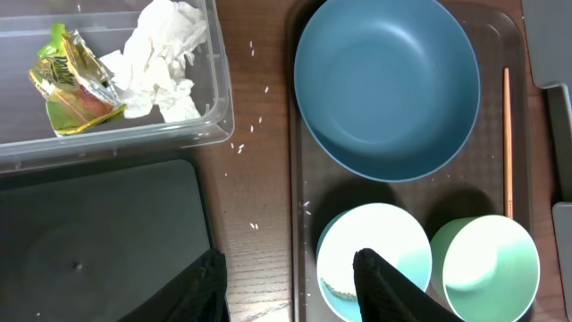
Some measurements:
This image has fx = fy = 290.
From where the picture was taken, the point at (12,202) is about 26.7 cm away.
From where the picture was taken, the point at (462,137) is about 29.9 cm away.
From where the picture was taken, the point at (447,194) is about 34.7 cm away.
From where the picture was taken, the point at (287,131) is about 31.8 cm away.
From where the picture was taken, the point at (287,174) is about 31.6 cm away.
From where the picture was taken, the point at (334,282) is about 31.3 cm away.
